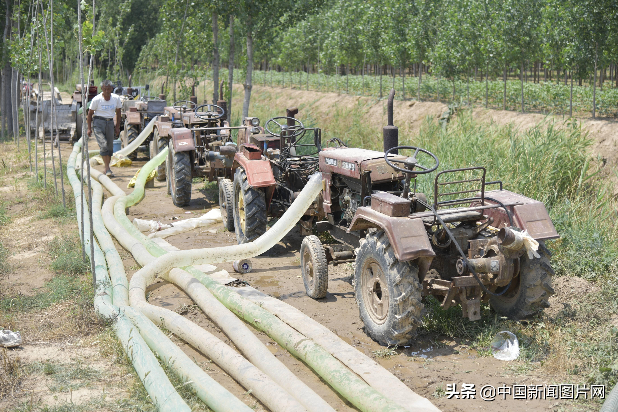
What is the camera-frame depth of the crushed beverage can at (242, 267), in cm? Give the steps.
Edges: (232, 266), (252, 266)
True span across the line of sight: about 21.4 cm
Span in pixels = 252 - 232 = 20 px
Focal length: about 560 px
Distance = focal length * true span / span in pixels = 560 * 21.4 / 20 = 599.2 cm
